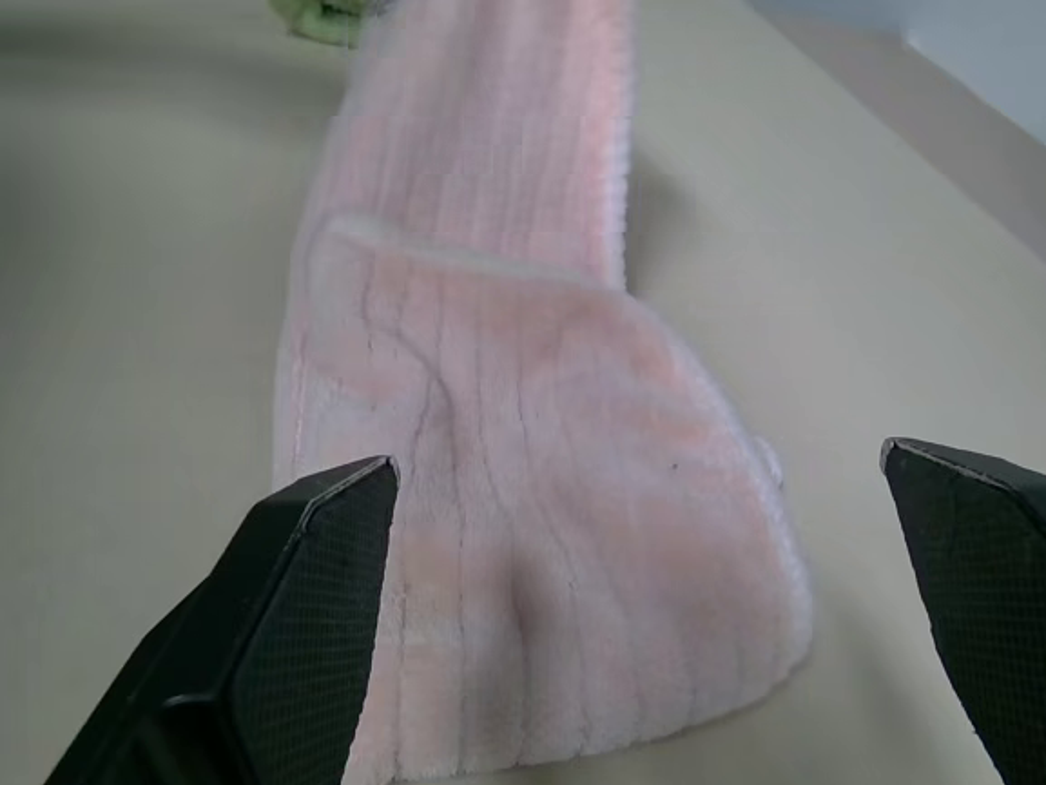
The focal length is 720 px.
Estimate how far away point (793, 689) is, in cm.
16.5
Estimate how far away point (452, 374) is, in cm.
20.3
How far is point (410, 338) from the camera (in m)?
0.208
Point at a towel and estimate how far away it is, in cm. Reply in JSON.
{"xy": [599, 590], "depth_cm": 17.2}
